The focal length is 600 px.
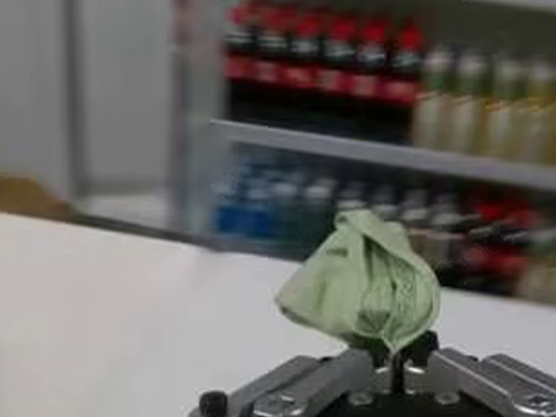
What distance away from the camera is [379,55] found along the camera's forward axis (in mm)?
1212

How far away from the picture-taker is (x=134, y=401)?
440 mm

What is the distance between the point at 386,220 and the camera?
1306 mm

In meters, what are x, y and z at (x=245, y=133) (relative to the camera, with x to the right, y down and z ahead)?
(-0.066, -0.162, 1.303)

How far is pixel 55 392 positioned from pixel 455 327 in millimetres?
327

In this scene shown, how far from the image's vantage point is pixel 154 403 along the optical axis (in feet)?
1.438

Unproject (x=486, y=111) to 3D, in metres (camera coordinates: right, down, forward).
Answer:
(0.436, -0.203, 1.197)

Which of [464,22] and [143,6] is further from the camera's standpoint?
[143,6]

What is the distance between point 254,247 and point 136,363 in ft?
3.010

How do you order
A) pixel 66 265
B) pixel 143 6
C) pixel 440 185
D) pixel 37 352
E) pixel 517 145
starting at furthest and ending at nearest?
pixel 143 6, pixel 440 185, pixel 517 145, pixel 66 265, pixel 37 352

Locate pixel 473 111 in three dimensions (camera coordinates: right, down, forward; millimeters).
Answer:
(408, -202, 1194)

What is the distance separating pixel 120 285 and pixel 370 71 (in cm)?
81.6

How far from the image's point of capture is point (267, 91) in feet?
4.235

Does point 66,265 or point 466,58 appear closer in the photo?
point 66,265

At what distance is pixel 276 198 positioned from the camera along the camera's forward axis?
53.37 inches

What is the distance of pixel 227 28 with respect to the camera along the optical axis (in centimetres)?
128.8

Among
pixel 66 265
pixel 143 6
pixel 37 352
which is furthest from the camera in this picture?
pixel 143 6

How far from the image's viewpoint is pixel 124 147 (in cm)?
210.6

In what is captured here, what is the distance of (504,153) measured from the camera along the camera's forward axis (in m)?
1.211

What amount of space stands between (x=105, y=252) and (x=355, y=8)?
1.055 m

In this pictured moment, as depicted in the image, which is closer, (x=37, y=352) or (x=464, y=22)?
(x=37, y=352)

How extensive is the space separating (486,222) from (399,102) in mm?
329

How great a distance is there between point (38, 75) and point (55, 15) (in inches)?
8.41
